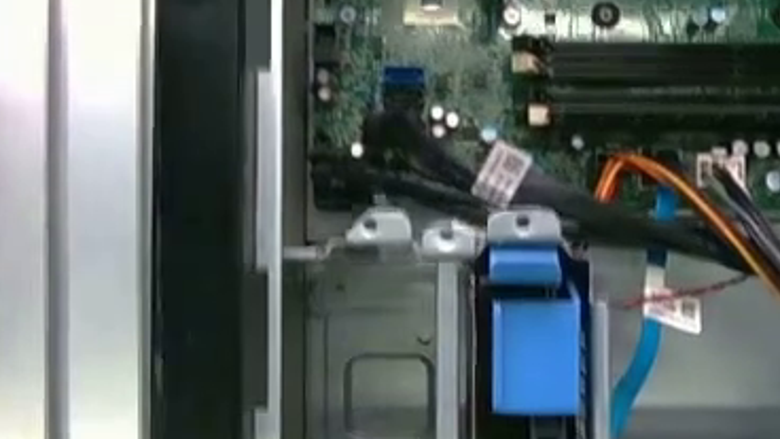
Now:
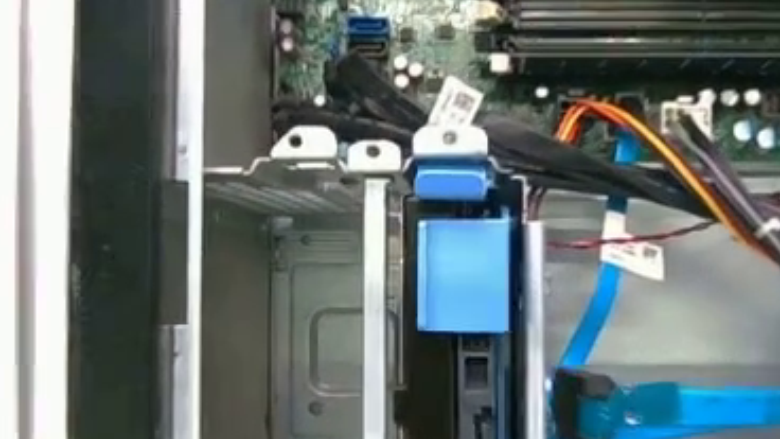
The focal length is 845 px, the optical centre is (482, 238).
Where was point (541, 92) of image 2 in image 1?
[577, 142]
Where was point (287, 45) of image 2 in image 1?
[324, 94]
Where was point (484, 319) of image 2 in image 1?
[555, 400]
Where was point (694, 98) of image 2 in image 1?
[727, 150]
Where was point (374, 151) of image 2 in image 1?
[447, 236]
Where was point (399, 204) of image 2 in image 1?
[469, 282]
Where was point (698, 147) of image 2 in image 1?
[735, 202]
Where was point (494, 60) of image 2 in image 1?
[532, 112]
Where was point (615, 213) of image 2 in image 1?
[655, 267]
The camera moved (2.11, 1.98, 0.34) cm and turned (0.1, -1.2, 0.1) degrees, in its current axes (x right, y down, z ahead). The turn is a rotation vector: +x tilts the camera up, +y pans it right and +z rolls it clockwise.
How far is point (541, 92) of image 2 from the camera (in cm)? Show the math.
Match in image 1: (577, 142)
Lens distortion: small
Corrected for the turn = (577, 142) rotated by (-0.1, 1.2, -0.1) degrees = (595, 143)
Parallax in x = 595 - 541 = 54 px
Pixels from centre = 595 - 482 = 113 px
Depth = (focal length * move right - pixels from centre * move ahead) / parallax = (845 * 2.11 - 113 * 0.34) / 54 = (1782.95 - 38.42) / 54 = 1744.53 / 54 = 32.3 cm
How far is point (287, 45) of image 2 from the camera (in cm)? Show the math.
Match in image 1: (324, 94)
Lens distortion: small
Corrected for the turn = (324, 94) rotated by (-0.1, 1.2, -0.1) degrees = (342, 96)
Parallax in x = 342 - 287 = 55 px
Pixels from centre = 342 - 482 = -140 px
Depth = (focal length * move right - pixels from centre * move ahead) / parallax = (845 * 2.11 - (-140) * 0.34) / 55 = (1782.95 - (-47.6)) / 55 = 1830.55 / 55 = 33.3 cm
